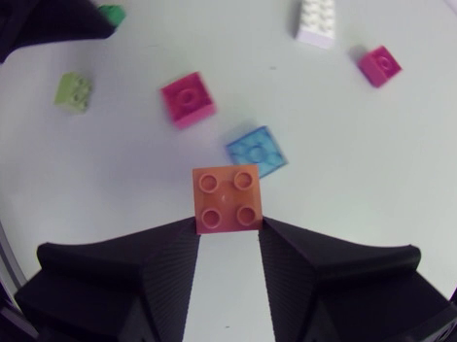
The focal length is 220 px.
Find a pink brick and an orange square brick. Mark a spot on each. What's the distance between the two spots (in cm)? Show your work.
Pink brick: pixel (190, 103), depth ≈ 15.2 cm
Orange square brick: pixel (227, 186), depth ≈ 10.4 cm
Gap in the image plane ≈ 6.0 cm
Depth gap = 15.2 − 10.4 = 4.8 cm
Straight-line distance = √(gap in the image plane² + depth gap²) = √(6.0² + 4.8²) = 7.7 cm
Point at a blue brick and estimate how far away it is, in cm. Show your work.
Location: (255, 150)
Edges: (245, 136), (266, 174)
Size in the image = √((266 − 245)² + (174 − 136)²) = 43 px
Actual size ≈ 3.0 cm
Depth = focal length × actual size ÷ size in the image = 220 × 3.0 ÷ 43 = 15.3 cm
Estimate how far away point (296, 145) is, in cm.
16.7
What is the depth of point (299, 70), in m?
0.174
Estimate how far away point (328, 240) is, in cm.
6.4
